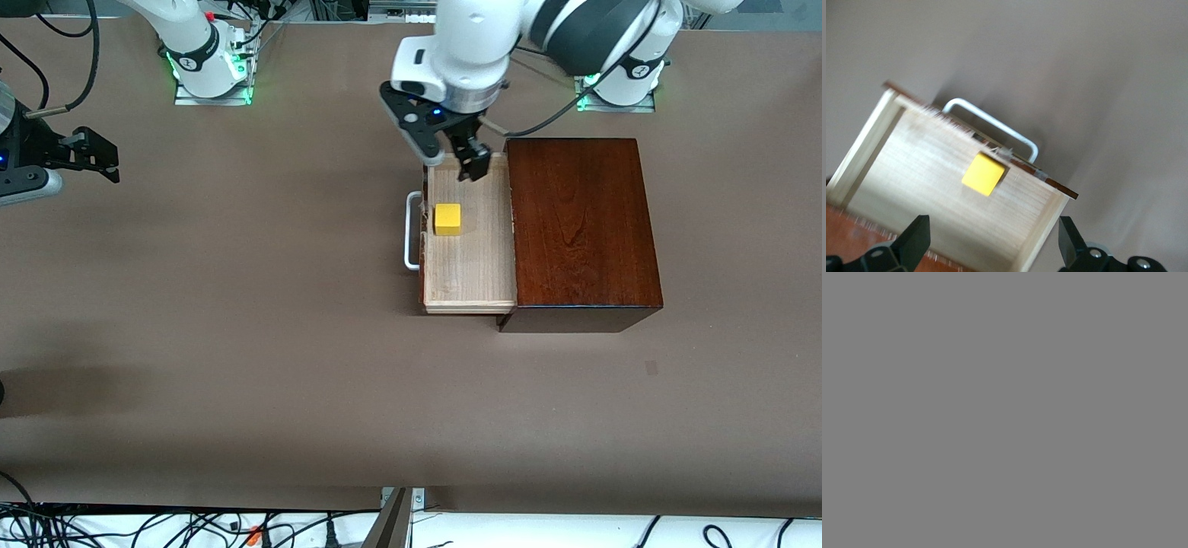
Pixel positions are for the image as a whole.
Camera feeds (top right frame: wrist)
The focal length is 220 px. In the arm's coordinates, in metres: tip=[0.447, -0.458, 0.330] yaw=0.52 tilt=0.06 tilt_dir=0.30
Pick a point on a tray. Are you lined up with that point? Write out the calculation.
Tray: at (934, 170)
Going straight down, the gripper lands at: (995, 166)
Offset right in the image ≈ -0.105 m
Offset up in the image ≈ -0.012 m
Image right, in the arm's axes = (cos(yaw), sin(yaw)) = (cos(0.52), sin(0.52)) = (0.868, 0.497)
Image up, in the arm's axes = (-sin(yaw), cos(yaw)) = (-0.497, 0.868)
Move = offset right · image right + offset up · image up = -0.105 · (0.868, 0.497) + (-0.012) · (-0.497, 0.868) = (-0.085, -0.063) m
Target = tip + move = (0.447, -0.458) + (-0.085, -0.063) = (0.362, -0.521) m
Distance to move = √((-0.085)² + (-0.063)²) = 0.106 m
Lined up (within 0.02 m)? 0.106 ≥ 0.02, so no
